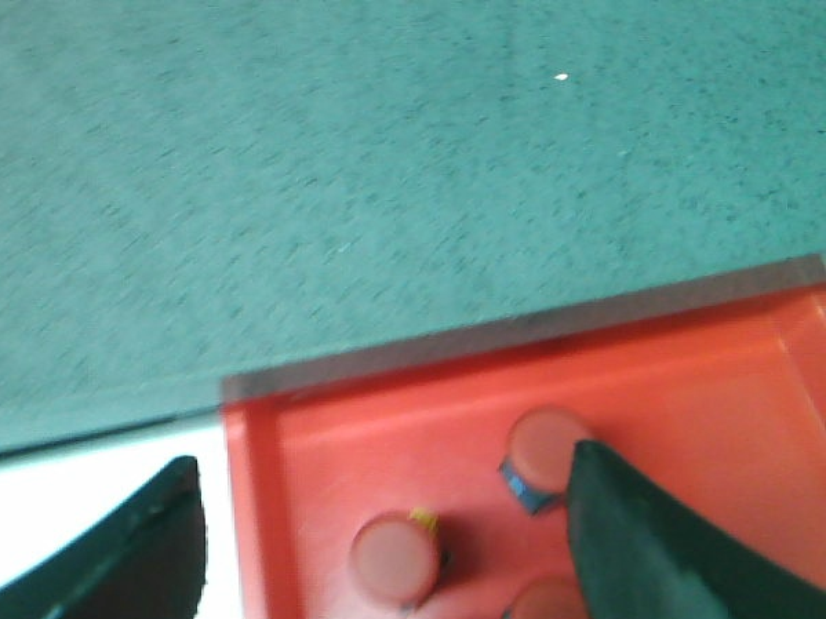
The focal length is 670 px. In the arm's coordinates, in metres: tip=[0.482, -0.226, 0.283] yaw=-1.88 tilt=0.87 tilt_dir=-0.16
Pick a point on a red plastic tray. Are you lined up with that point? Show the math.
Red plastic tray: at (708, 399)
Going straight down, the gripper lands at: (482, 615)
Error right in the picture ≈ 0.128 m
Error up in the picture ≈ 0.101 m
Picture right, in the arm's axes = (cos(yaw), sin(yaw)) = (cos(-1.88), sin(-1.88)) = (-0.304, -0.953)
Picture up, in the arm's axes = (-sin(yaw), cos(yaw)) = (0.953, -0.304)
Move = error right · picture right + error up · picture up = 0.128 · (-0.304, -0.953) + 0.101 · (0.953, -0.304) = (0.057, -0.153) m
Goal = tip + move = (0.482, -0.226) + (0.057, -0.153) = (0.539, -0.379) m
Length of the move = √(0.057² + (-0.153)²) = 0.163 m
Lined up (within 0.02 m)? 0.163 ≥ 0.02, so no
